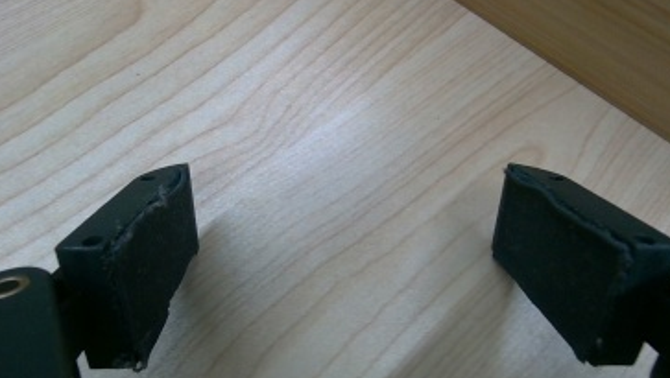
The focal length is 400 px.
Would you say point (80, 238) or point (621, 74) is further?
point (621, 74)

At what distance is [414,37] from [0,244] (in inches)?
5.16

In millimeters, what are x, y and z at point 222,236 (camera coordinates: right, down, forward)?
(-28, 12, 100)

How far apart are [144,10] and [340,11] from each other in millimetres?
66

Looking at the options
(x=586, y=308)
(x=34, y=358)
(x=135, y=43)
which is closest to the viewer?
(x=34, y=358)

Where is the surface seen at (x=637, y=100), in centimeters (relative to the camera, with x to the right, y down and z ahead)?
(8.6, -2.5, 11.8)

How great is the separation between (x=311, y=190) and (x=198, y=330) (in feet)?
0.144

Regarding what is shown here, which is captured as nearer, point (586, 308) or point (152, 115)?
point (586, 308)

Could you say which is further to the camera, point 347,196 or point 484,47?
point 484,47

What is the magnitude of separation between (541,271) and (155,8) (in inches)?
5.43

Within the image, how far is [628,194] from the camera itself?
111mm

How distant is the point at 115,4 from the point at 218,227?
9.1 cm

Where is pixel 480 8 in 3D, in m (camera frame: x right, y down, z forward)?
(0.048, -0.060, 0.136)

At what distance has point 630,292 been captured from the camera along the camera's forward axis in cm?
6.1

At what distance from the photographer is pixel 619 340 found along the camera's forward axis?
6.4 cm

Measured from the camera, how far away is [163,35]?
0.128 metres

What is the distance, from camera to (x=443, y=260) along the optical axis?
0.100 meters

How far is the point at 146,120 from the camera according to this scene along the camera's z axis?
0.373ft

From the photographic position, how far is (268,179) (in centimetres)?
10.8

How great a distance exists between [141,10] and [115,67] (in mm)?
25

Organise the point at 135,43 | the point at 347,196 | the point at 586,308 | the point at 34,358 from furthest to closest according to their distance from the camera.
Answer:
the point at 135,43
the point at 347,196
the point at 586,308
the point at 34,358

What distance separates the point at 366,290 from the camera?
0.314 feet

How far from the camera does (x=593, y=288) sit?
6.5 cm
